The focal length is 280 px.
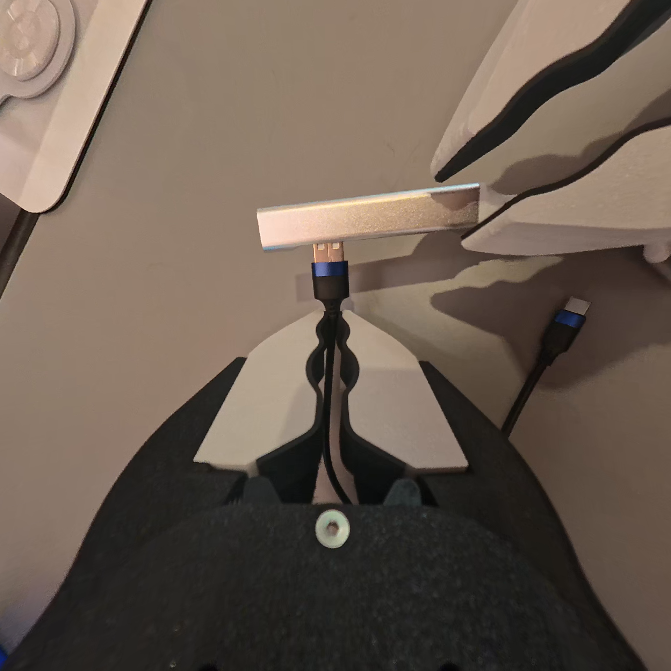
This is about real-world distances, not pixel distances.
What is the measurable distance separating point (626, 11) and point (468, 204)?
0.05m

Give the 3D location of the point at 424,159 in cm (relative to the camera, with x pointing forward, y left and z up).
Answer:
(15.2, -4.8, 9.5)

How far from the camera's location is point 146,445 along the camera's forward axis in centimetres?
6.6

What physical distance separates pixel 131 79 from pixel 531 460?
348 millimetres

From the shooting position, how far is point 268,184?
0.570 feet

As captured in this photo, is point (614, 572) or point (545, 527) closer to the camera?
point (545, 527)

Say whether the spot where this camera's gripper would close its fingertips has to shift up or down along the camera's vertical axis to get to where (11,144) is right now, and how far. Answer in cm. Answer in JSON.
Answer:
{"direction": "up", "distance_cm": 14.2}

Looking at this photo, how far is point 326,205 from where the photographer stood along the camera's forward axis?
4.21 inches

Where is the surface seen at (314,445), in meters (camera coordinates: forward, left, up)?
(0.071, 0.005, -0.028)

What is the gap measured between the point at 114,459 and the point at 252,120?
24.6cm

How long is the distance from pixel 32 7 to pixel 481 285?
0.38 metres

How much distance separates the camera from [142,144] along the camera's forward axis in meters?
0.20

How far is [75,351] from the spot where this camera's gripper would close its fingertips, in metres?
0.20

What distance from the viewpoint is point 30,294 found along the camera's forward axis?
22.0 cm

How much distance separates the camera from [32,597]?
0.700 ft

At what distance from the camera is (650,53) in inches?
5.04

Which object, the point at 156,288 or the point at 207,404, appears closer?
the point at 207,404

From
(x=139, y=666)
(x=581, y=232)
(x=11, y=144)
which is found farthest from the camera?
(x=11, y=144)

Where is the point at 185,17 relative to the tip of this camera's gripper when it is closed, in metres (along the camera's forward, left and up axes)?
(0.047, 0.101, 0.205)

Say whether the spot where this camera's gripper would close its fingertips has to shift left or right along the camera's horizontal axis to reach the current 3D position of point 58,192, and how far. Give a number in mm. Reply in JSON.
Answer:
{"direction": "left", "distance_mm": 206}

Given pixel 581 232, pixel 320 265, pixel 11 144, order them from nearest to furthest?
pixel 581 232, pixel 320 265, pixel 11 144

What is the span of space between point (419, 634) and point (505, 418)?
125mm

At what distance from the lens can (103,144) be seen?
0.675ft

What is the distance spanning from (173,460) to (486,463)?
0.07 meters

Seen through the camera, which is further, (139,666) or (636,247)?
(636,247)

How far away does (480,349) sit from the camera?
0.14 m

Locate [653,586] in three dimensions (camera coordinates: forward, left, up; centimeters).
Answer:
(12.4, -14.0, -11.1)
